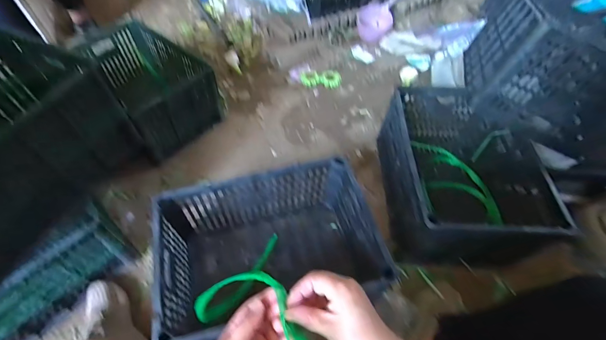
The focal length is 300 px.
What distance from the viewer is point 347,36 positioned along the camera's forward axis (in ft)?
4.775

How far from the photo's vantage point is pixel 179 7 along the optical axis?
1.637m

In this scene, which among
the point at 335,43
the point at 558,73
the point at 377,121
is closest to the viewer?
the point at 558,73

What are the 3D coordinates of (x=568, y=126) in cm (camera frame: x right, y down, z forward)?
(68.7, -11.5, 81.7)

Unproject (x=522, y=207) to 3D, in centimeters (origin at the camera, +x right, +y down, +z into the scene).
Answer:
(58.2, 10.0, 84.0)

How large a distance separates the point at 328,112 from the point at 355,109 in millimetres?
110

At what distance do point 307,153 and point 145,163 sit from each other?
53.7 centimetres

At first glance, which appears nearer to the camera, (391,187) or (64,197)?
(64,197)

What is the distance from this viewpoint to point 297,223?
34.12 inches

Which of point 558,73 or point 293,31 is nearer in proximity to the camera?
point 558,73

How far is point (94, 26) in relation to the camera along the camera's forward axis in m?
1.384

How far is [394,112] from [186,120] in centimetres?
64.4

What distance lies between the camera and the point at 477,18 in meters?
1.591

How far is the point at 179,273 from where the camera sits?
68.2cm

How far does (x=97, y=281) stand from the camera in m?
0.720

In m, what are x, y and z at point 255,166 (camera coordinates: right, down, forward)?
(-0.163, -0.014, 1.012)

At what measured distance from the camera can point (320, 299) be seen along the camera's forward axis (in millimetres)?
336

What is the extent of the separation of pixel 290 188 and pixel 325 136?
0.381m

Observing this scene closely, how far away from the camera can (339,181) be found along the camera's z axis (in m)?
0.757

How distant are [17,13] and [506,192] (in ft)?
5.901

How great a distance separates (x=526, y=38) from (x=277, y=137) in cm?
73.0

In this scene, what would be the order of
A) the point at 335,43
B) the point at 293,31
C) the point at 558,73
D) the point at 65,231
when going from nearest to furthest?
the point at 65,231
the point at 558,73
the point at 293,31
the point at 335,43

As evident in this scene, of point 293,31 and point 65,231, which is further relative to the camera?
point 293,31
